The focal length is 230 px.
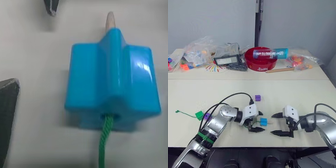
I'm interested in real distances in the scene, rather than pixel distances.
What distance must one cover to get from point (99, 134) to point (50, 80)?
0.105 ft

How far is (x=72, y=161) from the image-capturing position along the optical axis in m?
0.090

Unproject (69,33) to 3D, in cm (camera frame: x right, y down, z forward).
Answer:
(-0.8, -2.6, 11.9)

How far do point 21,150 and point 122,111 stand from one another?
1.63 inches

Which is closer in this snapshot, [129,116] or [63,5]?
[129,116]

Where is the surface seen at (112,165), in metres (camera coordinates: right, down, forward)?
(0.010, 0.030, 0.089)

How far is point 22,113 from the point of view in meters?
0.099

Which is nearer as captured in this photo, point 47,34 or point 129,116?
point 129,116

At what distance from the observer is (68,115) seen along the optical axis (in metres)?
0.099

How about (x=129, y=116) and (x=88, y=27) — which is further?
(x=88, y=27)

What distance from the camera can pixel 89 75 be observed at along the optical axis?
8.5cm

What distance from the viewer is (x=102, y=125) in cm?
9.0

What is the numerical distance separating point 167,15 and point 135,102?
0.068m

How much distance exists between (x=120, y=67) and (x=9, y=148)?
0.172 feet

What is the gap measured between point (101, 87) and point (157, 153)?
0.037 metres

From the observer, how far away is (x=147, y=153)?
0.093 metres

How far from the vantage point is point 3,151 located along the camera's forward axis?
0.268 feet

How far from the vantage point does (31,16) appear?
0.124 meters

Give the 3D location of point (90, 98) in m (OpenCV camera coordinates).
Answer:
(0.002, 0.005, 0.080)

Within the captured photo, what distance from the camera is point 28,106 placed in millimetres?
100

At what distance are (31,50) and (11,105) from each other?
3.3cm
